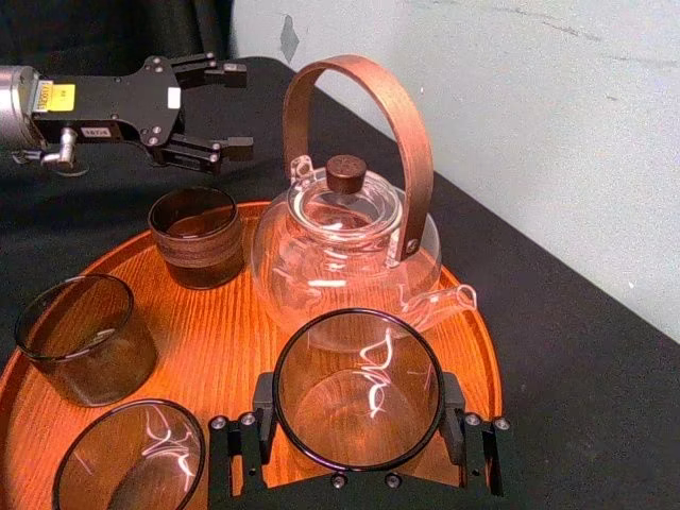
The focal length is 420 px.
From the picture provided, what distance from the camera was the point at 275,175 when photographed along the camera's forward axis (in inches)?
19.17

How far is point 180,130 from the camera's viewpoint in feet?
1.05

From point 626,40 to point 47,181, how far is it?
0.56m

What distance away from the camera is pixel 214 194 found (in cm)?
35.5

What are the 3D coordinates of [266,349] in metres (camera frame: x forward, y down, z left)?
(0.310, 0.065, 0.057)

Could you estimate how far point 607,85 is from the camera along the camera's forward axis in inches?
12.28

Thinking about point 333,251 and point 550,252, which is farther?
point 550,252

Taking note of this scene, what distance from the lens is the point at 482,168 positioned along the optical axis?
1.453ft

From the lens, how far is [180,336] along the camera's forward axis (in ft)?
1.04

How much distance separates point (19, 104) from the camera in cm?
27.9

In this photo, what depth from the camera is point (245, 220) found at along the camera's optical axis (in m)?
0.41

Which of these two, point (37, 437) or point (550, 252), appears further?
point (550, 252)

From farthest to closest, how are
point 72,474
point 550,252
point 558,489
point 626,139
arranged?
1. point 550,252
2. point 626,139
3. point 558,489
4. point 72,474

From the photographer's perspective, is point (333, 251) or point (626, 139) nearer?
point (333, 251)

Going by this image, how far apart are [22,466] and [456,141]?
0.46 meters

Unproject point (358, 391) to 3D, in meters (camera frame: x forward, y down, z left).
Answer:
(0.206, 0.064, -0.008)

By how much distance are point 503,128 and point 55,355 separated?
417 millimetres

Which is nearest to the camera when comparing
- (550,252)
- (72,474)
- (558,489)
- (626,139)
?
(72,474)

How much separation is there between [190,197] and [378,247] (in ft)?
0.60

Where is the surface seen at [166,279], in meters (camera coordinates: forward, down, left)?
(0.358, 0.016, 0.151)

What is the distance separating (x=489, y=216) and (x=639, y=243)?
13.8cm

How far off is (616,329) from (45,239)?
0.51 metres

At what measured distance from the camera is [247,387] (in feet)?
0.94
